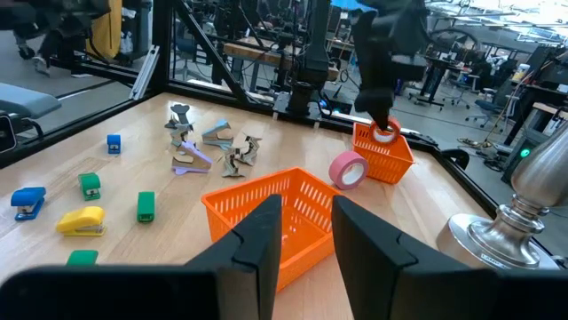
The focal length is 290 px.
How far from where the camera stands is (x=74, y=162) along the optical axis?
1.262ft

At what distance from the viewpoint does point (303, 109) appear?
2.395ft

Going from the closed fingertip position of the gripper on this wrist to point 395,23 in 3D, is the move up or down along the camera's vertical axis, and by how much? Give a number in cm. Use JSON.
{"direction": "up", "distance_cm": 21.8}

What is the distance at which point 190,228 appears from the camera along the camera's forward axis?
32.1 centimetres

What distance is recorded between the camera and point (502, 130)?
3.66 metres

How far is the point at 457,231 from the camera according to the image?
369mm

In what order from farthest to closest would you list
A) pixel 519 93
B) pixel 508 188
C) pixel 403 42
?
pixel 519 93 > pixel 508 188 > pixel 403 42

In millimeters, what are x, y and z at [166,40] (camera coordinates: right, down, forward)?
(-275, -282, 675)

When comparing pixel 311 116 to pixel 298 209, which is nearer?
pixel 298 209

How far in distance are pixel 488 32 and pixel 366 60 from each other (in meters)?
4.17

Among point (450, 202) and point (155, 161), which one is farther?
point (450, 202)

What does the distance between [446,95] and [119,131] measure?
4408 mm

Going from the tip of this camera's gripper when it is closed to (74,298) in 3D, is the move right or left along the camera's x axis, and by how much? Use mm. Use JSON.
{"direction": "left", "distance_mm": 35}

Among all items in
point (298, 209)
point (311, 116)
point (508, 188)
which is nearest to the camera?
point (298, 209)

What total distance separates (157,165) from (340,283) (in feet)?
0.98

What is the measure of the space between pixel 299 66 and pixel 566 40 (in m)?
3.98

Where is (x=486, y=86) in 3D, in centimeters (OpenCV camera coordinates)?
(270.7, -96.6, 376.2)

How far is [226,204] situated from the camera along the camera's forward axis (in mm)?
305

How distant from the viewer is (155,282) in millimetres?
33

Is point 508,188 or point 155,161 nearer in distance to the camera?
point 155,161

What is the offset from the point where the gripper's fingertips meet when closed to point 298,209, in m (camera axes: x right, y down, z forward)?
(0.011, 0.048, 0.276)

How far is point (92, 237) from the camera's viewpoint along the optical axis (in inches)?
11.00

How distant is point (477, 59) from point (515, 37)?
42.1 cm

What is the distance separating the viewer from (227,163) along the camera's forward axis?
46.6 cm

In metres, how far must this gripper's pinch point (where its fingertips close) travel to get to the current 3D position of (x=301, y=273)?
0.21

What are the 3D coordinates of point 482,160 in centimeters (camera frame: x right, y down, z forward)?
(251.1, 0.9, 357.2)

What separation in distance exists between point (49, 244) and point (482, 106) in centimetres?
469.8
